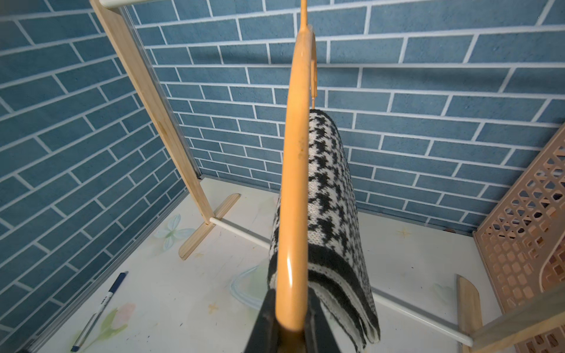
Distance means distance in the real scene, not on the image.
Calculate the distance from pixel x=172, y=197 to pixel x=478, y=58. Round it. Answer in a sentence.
The distance from pixel x=172, y=197 to pixel x=478, y=58 is 0.81 m.
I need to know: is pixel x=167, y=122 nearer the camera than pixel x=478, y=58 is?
No.
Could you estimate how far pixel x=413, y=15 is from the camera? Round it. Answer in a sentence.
Pixel x=413, y=15 appears at a camera distance of 0.31 m.
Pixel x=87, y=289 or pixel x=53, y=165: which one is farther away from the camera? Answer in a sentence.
Ranking pixel x=87, y=289 and pixel x=53, y=165 by depth, the farther comes out as pixel x=87, y=289.
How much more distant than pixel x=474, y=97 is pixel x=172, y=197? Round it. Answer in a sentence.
With pixel x=474, y=97 set to zero depth, pixel x=172, y=197 sits at 0.33 m.
